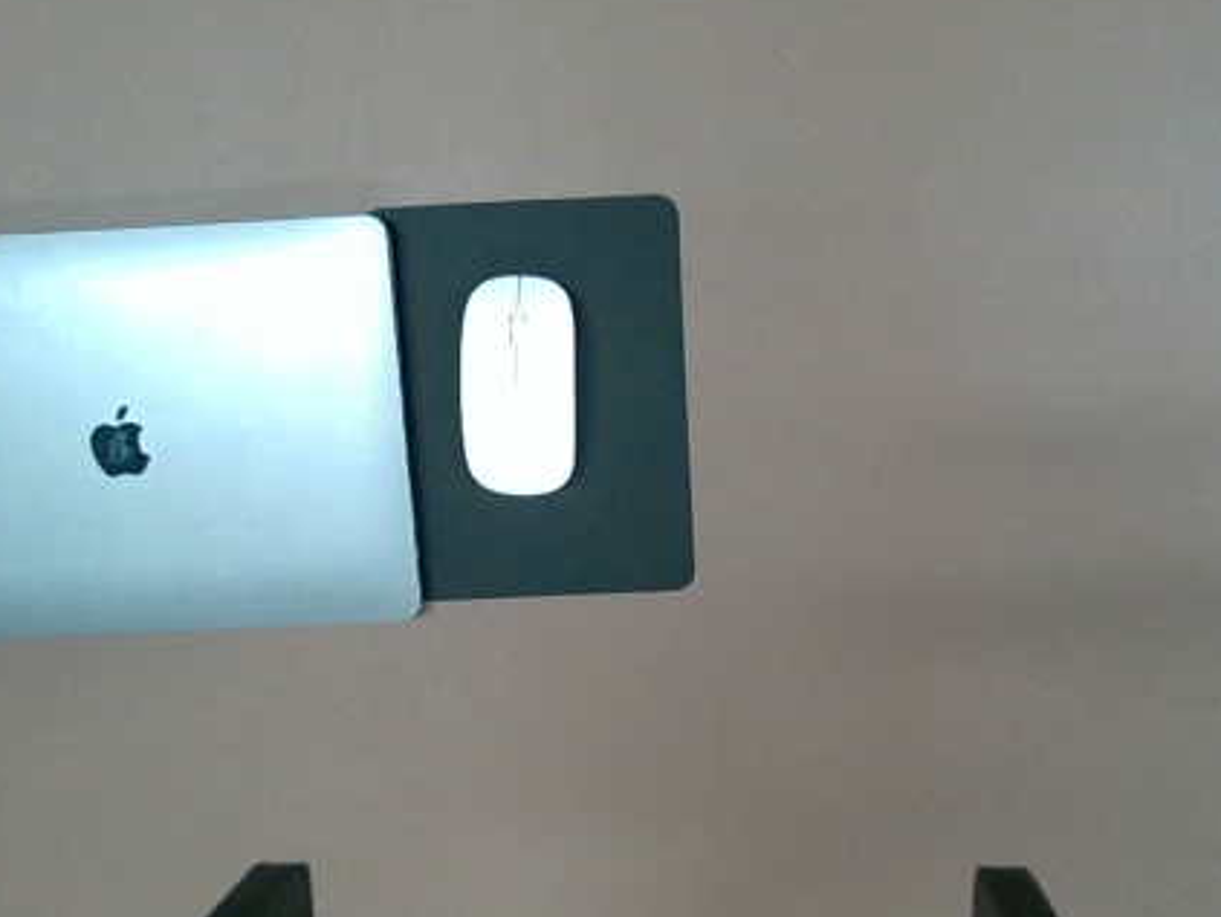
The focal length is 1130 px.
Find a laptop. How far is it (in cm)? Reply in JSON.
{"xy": [111, 423], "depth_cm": 58.1}
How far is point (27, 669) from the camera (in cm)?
61.2
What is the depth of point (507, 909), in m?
0.637
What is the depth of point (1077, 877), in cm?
63.8
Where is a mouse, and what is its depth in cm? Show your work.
Pixel: (519, 380)
Opposite edges: (517, 276), (517, 496)
Span in the image = 496 - 276 = 220 px
Actual span ≈ 11.3 cm
Depth = focal length × actual span / span in the image = 1130 × 11.3 / 220 = 58.0 cm
